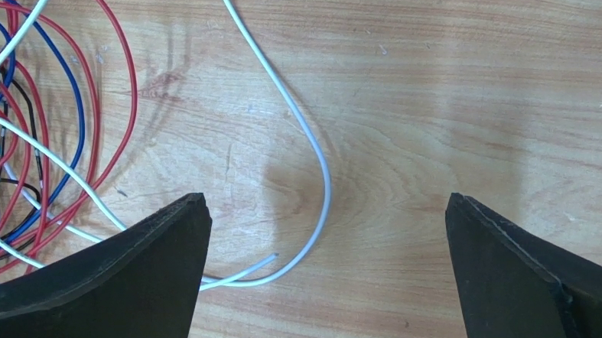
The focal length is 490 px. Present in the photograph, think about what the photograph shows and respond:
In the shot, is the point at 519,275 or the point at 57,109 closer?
the point at 519,275

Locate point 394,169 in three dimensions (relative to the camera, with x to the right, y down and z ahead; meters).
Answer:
(0.033, 0.000, 0.173)

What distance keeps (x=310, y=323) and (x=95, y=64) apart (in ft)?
0.424

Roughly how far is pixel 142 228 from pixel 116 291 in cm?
2.8

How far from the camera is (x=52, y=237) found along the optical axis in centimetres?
19.9

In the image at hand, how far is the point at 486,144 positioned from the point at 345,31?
0.062 metres

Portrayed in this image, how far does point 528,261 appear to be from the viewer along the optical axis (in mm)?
90

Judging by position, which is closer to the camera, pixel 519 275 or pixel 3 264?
pixel 519 275

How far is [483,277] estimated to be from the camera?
0.112 m

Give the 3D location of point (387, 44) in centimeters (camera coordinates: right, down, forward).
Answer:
(3.0, -4.3, 16.8)

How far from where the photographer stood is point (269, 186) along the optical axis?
0.184 m

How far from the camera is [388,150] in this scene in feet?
0.565

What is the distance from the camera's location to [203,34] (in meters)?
0.182

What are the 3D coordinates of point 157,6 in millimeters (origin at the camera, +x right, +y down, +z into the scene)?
(-53, -61, 185)

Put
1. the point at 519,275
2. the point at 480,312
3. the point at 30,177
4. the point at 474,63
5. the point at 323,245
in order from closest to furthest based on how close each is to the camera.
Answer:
the point at 519,275 → the point at 480,312 → the point at 474,63 → the point at 323,245 → the point at 30,177

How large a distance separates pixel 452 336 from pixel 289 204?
0.075 m

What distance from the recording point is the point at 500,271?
0.329 ft

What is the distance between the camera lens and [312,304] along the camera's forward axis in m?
0.186

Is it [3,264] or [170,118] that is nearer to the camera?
[170,118]

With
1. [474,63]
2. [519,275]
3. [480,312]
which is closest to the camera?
[519,275]

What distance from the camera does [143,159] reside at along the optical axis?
0.639 feet

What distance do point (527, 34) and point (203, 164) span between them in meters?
0.123

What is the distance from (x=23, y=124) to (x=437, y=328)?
0.166 m
